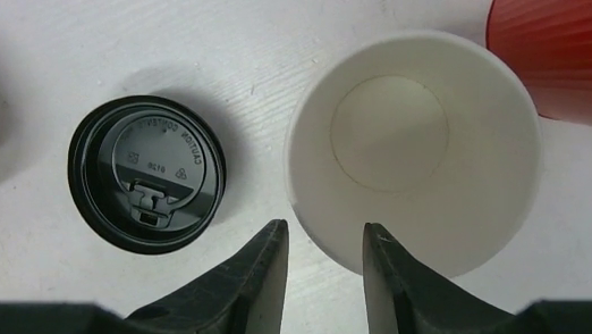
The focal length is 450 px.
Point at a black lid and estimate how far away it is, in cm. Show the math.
Position in the image: (146, 166)
Edges: (146, 95), (146, 253)
Apparent size = 253 − 95 = 158 px
Actual size ≈ 9.4 cm
Distance = focal length × actual size / apparent size = 450 × 9.4 / 158 = 26.8 cm
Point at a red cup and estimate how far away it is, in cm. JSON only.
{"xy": [575, 11], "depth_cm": 15.8}
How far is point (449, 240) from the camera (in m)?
0.19
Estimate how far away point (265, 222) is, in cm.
29.6
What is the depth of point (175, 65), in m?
0.28
